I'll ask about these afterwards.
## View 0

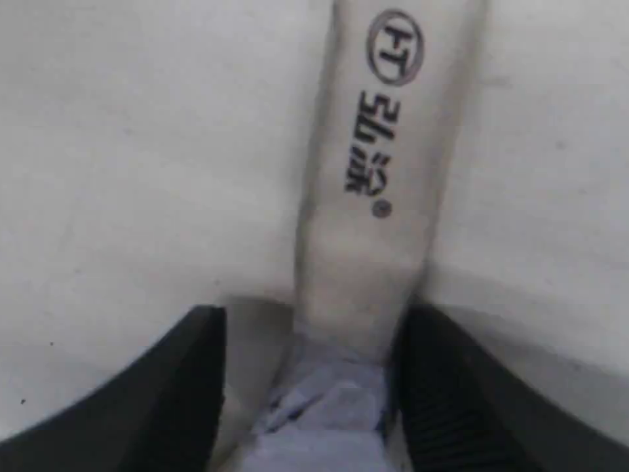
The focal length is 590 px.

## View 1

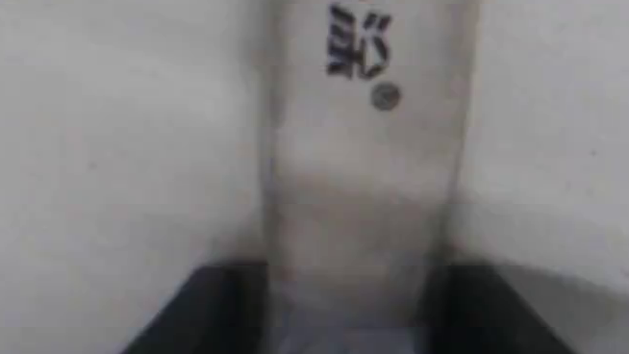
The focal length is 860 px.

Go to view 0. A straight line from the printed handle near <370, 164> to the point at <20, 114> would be 8 centimeters long.
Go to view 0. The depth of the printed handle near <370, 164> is 10 centimeters.
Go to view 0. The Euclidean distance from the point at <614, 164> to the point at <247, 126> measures 7 centimeters.
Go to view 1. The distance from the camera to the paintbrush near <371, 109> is 10 centimeters.
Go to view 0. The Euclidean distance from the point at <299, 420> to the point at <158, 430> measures 5 centimeters.
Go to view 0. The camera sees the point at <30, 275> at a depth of 13 centimeters.
